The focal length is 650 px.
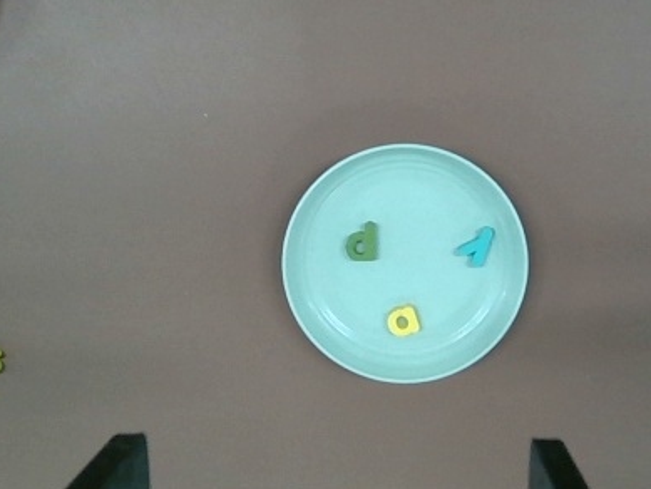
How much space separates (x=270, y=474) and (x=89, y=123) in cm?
34.6

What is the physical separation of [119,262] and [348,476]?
0.911 ft

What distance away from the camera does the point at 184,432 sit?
0.60 meters

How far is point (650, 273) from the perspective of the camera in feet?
1.72

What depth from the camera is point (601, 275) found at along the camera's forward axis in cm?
52.8

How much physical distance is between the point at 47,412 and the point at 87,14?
13.89 inches

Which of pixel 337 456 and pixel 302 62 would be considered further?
pixel 337 456

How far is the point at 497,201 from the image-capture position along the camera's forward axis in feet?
1.67

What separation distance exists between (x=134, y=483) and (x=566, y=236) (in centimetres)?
45.1

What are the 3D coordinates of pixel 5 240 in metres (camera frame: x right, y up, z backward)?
(-0.275, 0.004, -0.587)

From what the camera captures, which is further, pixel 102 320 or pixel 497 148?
pixel 102 320

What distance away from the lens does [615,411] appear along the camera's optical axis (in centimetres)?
55.0

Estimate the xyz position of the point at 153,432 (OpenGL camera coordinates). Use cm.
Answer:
(-15.4, -16.9, -60.7)

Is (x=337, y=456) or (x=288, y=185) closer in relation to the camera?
(x=288, y=185)

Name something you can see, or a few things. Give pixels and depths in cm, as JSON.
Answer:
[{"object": "green plate", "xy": [417, 190], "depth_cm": 52.7}]

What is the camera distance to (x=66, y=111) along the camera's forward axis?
55.6 centimetres

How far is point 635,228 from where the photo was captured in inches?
20.33

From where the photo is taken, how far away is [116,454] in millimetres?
142
